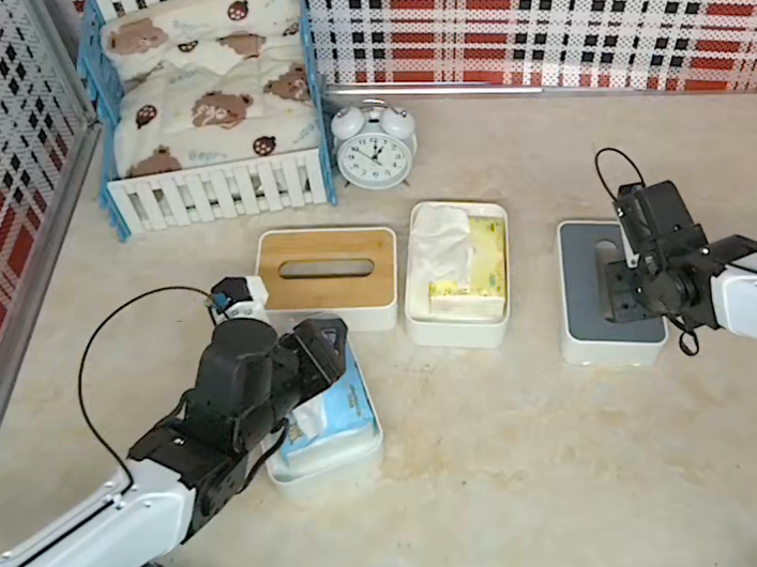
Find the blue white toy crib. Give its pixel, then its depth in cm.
(208, 103), 109.1 cm
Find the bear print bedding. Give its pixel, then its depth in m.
(203, 80), 1.133 m
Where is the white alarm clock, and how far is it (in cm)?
(377, 142), 106.1 cm
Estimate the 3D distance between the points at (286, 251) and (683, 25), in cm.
68.8
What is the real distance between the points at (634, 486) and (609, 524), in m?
0.051
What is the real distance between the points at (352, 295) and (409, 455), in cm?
19.4
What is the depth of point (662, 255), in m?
0.734
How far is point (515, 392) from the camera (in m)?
0.928
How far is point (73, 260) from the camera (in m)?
1.051
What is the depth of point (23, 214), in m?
1.092
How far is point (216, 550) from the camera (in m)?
0.818
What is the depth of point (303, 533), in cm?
82.8
